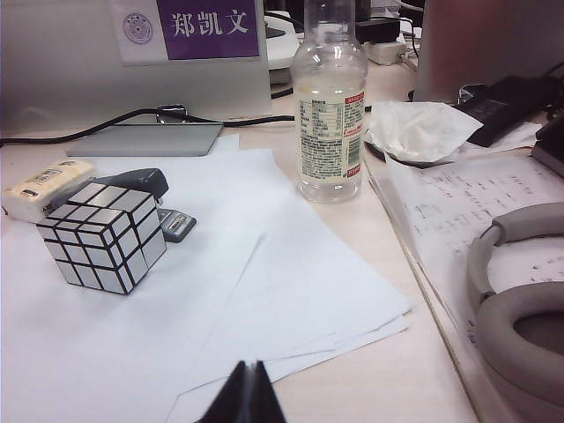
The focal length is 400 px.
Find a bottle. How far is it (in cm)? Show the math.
Location: (330, 66)
Endpoints: (296, 101), (363, 101)
Size in the image = 363 - 296 = 67 px
Actual size ≈ 5.7 cm
Distance from the camera = focal length × actual size / size in the image = 400 × 5.7 / 67 = 34.0 cm
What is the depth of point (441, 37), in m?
0.534
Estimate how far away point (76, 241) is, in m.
0.278
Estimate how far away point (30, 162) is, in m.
0.499
